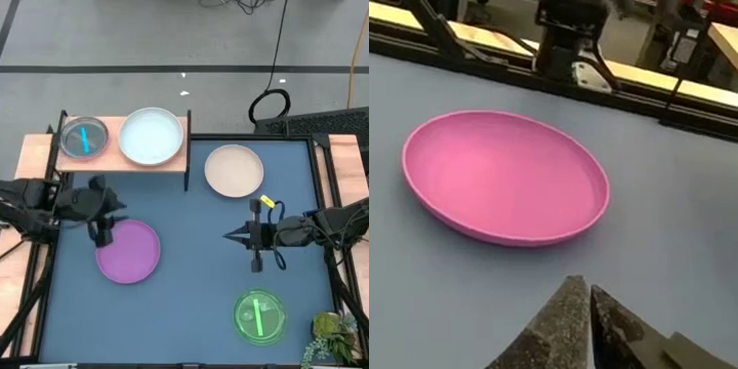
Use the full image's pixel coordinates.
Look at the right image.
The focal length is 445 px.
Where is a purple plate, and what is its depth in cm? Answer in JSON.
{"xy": [505, 176], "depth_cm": 43.3}
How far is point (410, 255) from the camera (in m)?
0.334
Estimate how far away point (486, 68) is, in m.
0.584
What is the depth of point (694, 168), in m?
0.548
